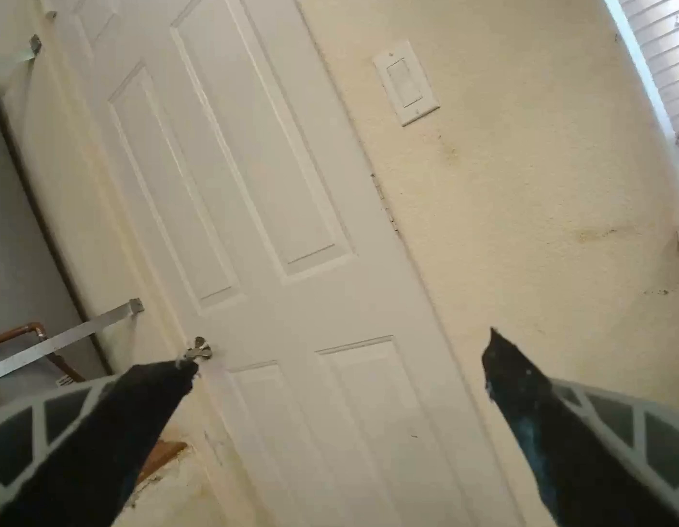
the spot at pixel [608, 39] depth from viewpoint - 54 cm.
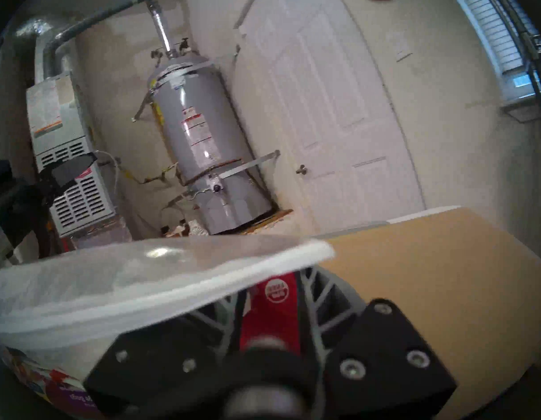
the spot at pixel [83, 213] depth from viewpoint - 111 cm.
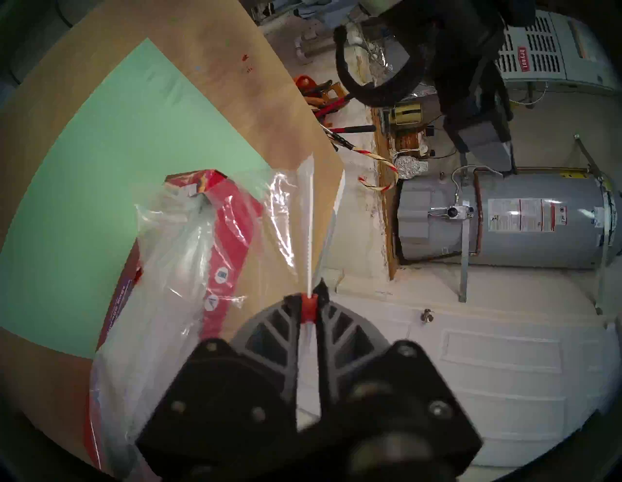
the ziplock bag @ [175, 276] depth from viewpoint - 15 cm.
